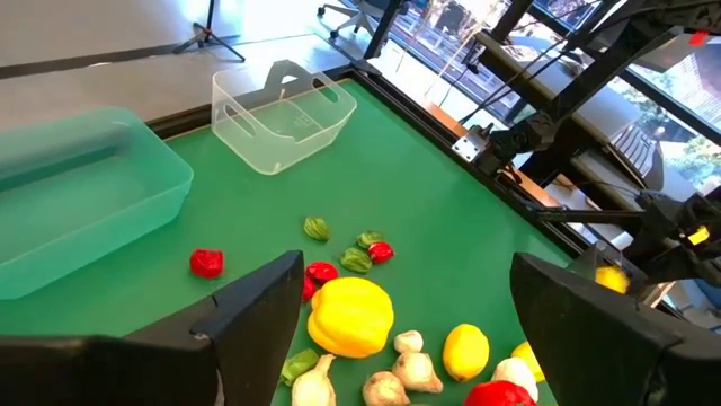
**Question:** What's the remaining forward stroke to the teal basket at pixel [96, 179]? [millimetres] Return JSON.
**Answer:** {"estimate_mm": 281}

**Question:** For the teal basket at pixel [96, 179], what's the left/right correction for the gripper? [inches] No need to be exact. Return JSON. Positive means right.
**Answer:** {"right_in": -12}

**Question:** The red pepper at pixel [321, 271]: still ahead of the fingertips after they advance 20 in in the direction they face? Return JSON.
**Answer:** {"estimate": false}

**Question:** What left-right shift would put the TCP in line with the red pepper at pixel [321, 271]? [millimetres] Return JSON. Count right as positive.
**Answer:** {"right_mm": -61}

